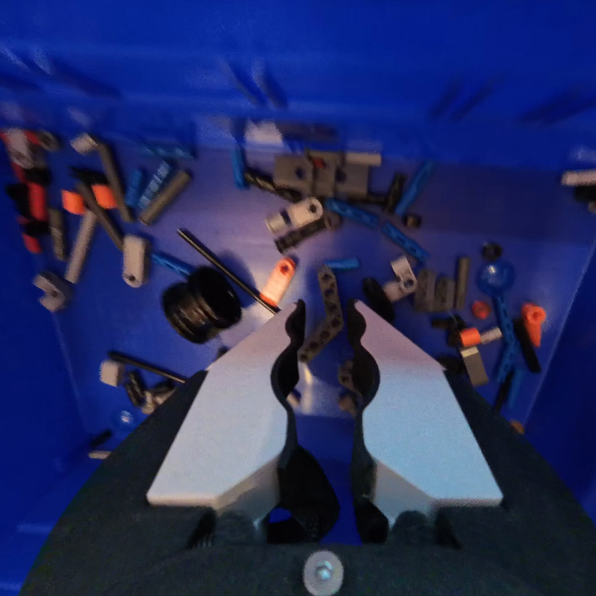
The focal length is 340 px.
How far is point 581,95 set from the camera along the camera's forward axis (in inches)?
2.91

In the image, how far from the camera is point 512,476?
0.06 m

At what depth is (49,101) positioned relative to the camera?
0.12 metres

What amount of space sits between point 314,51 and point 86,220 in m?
0.14

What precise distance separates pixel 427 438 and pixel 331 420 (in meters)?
0.13

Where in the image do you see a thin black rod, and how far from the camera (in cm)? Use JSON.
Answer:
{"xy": [225, 270], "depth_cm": 16.8}

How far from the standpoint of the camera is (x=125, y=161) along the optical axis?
0.17 metres

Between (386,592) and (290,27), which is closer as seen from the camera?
(386,592)

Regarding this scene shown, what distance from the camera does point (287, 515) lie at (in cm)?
14.5

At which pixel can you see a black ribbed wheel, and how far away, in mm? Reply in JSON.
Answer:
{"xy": [201, 305], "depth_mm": 147}

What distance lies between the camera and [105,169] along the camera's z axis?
0.16m

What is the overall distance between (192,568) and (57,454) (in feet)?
0.66

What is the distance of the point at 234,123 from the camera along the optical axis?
0.12m

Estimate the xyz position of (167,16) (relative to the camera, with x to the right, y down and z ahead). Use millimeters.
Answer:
(-21, -47, 67)

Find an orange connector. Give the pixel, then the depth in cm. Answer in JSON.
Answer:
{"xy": [281, 281], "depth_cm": 16.1}

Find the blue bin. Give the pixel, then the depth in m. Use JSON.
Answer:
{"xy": [359, 47], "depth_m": 0.068}

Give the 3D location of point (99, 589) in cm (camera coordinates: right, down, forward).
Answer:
(-3.0, 4.5, 4.8)

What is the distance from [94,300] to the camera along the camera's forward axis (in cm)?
18.9

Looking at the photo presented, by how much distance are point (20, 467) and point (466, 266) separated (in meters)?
0.24
